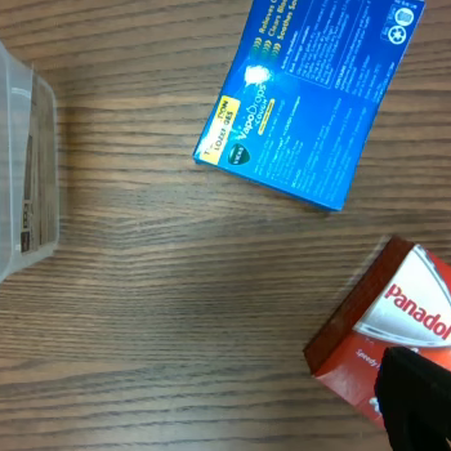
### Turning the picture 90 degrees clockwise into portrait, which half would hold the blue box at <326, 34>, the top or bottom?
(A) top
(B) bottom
B

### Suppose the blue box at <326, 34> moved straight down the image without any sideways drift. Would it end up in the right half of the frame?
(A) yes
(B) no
A

